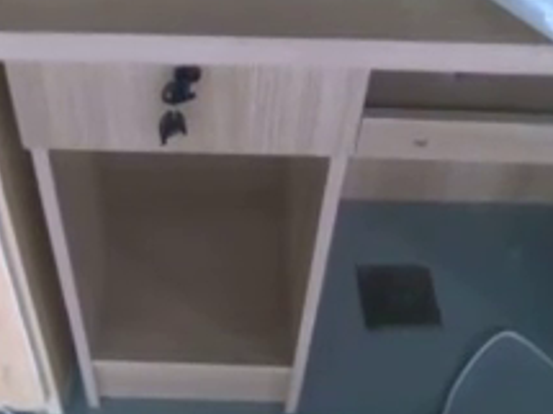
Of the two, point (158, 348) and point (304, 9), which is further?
point (158, 348)

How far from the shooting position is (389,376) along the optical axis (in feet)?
3.933

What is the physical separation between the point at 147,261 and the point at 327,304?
0.919 ft

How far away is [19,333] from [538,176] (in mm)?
833

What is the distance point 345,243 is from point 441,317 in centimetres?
17.7

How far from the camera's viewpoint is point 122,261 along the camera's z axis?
113.3 centimetres

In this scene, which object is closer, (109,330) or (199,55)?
(199,55)

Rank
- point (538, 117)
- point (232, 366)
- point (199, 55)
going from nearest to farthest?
point (199, 55)
point (538, 117)
point (232, 366)

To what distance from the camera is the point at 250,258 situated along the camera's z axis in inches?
45.71

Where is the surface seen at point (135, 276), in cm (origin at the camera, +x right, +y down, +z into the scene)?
(-19.2, 9.4, 112.4)

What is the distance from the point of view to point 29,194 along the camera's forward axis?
83.3 cm

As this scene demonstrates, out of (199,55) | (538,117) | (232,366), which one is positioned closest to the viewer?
(199,55)

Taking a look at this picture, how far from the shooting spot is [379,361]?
1.209 meters

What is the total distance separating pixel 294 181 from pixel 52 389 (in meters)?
0.397

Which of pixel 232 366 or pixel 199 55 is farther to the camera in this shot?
pixel 232 366

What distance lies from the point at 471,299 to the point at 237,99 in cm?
70.4

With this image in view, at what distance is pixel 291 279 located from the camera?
42.41 inches

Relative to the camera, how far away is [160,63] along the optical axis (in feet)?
2.131

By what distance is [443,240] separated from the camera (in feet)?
4.385

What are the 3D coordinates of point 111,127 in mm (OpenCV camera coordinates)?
(-141, -67, 704)

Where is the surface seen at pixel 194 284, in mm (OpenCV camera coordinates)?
(-113, 104, 1128)

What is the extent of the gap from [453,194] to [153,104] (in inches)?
30.91

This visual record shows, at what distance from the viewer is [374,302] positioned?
1261 millimetres
